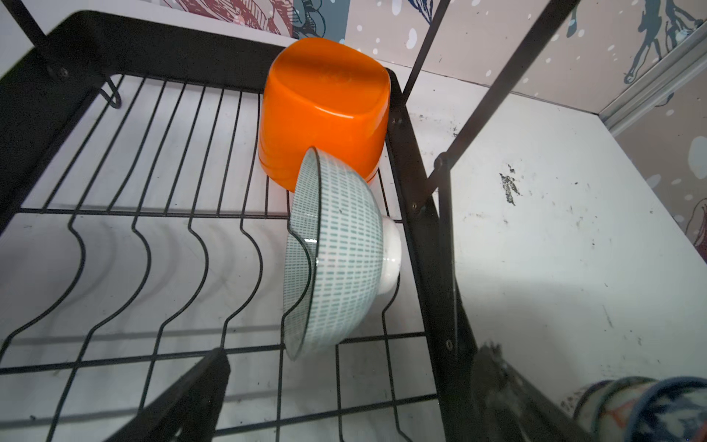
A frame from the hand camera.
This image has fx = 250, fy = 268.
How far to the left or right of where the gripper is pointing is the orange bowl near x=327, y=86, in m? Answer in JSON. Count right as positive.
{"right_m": -0.015}

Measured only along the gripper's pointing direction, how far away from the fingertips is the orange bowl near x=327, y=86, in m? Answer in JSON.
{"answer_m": 0.131}

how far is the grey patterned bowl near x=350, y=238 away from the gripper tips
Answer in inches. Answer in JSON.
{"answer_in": 1.7}

